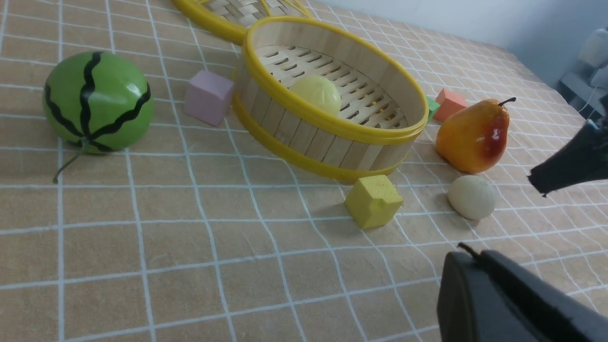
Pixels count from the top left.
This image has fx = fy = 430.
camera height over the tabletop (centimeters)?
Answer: It's 26.3 cm up.
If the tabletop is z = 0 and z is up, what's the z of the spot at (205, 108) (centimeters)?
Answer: Its height is 1.5 cm.
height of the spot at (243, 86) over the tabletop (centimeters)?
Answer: It's 3.3 cm up.
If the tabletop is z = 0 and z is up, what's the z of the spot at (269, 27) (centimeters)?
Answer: It's 5.7 cm up.
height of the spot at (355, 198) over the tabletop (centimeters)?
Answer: Its height is 1.6 cm.
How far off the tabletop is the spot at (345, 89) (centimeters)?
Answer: It's 2.6 cm up.
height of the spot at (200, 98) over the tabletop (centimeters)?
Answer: It's 2.4 cm up.
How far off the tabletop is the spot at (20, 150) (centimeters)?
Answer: Its height is 0.0 cm.
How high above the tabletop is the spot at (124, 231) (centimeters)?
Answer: Its height is 0.0 cm.
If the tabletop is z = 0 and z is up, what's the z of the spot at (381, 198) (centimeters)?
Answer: It's 3.4 cm up.
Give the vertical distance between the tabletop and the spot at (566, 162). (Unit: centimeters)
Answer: It's 11.2 cm up.
